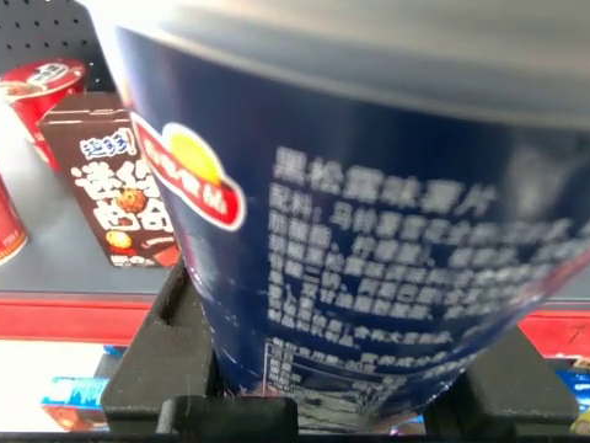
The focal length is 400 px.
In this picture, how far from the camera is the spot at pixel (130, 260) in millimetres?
349 millimeters

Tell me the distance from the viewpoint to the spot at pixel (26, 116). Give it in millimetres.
405 millimeters

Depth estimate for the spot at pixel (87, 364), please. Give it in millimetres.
676 millimeters

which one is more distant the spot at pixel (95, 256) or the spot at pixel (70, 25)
the spot at pixel (70, 25)

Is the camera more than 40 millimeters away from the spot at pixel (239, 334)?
yes

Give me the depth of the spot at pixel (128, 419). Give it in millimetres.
68 millimeters

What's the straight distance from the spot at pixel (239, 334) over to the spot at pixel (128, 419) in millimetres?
26 millimeters

